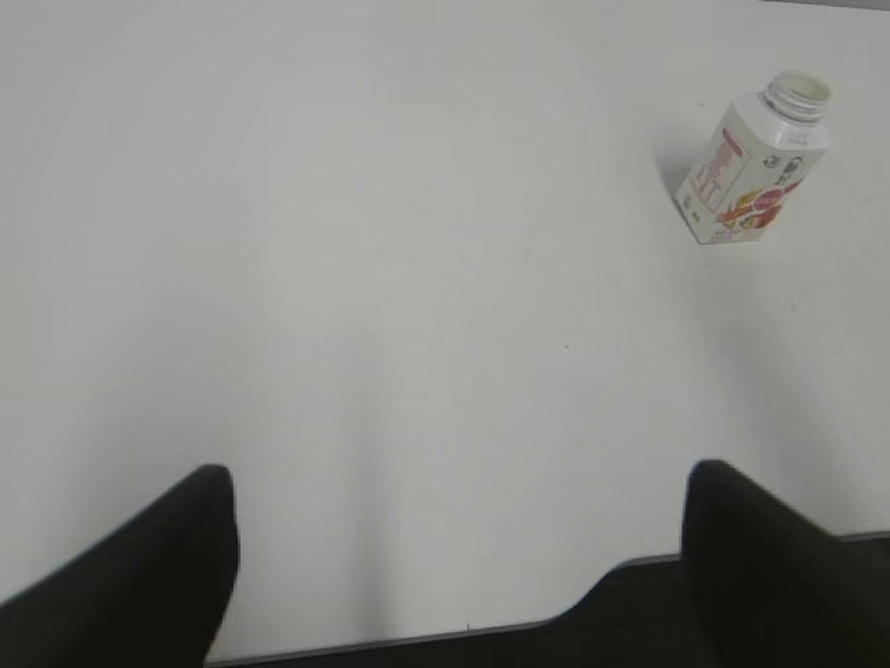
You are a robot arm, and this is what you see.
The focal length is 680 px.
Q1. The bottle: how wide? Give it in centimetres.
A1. 6.1 centimetres.

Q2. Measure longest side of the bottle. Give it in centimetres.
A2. 12.0 centimetres.

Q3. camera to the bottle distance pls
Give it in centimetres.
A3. 39.9 centimetres.

